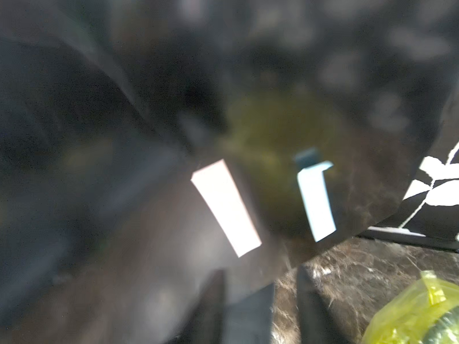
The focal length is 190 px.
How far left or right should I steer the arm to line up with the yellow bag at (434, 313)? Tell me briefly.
16.1 cm right to line up with the yellow bag.

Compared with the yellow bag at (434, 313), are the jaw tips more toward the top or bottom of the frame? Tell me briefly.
The jaw tips are nearer the top of the frame than the yellow bag at (434, 313).

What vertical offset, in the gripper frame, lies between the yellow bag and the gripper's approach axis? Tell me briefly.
Target offset 9.9 cm down.

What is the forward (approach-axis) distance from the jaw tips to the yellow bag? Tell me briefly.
Looks like 3.6 cm.

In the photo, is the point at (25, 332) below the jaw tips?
Yes.

